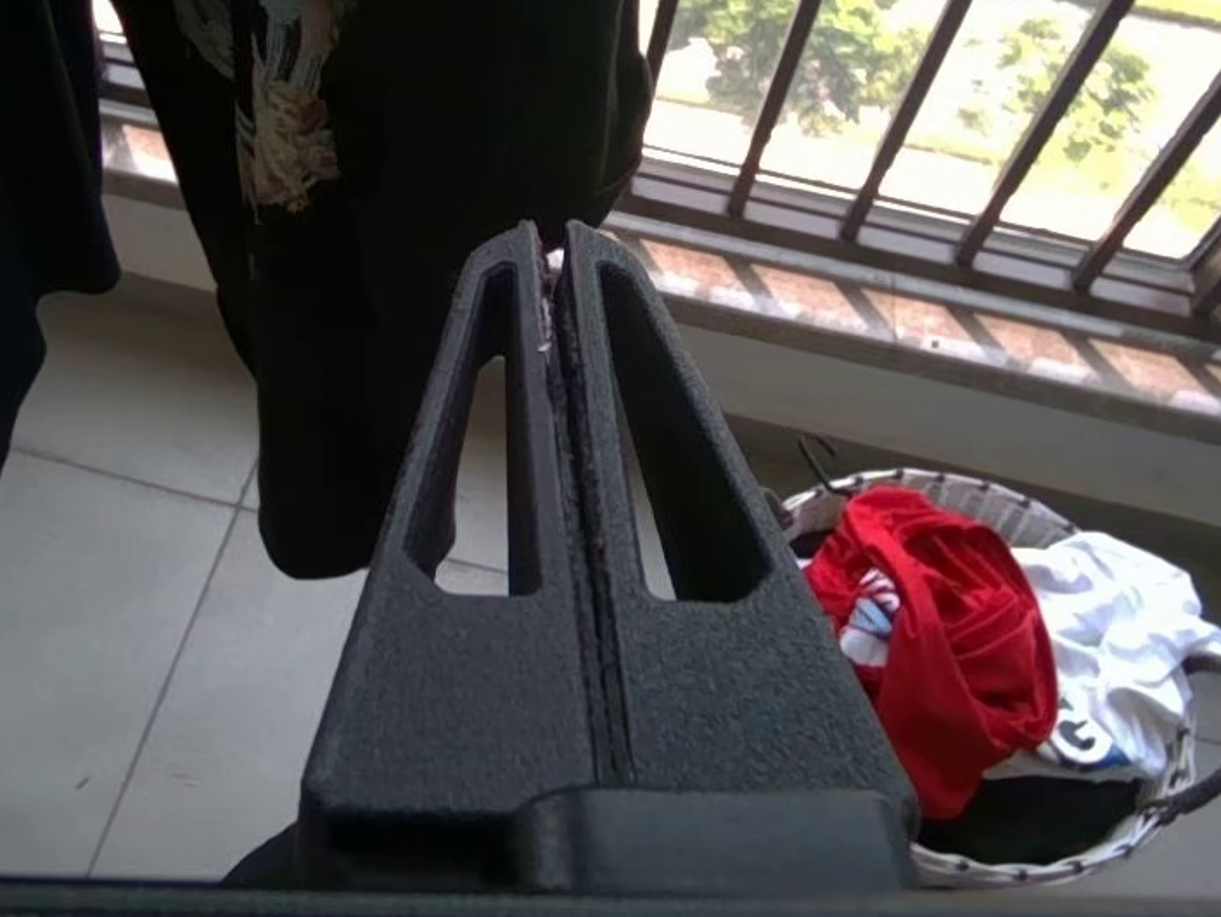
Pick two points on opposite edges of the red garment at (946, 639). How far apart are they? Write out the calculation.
Real size ≈ 24.6 cm
Endpoints: (872, 488), (1004, 758)
Size in the image = sqrt((1004 - 872)^2 + (758 - 488)^2) = 301 px
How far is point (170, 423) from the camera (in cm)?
140.6
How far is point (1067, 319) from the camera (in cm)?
128.5
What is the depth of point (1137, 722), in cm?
85.9
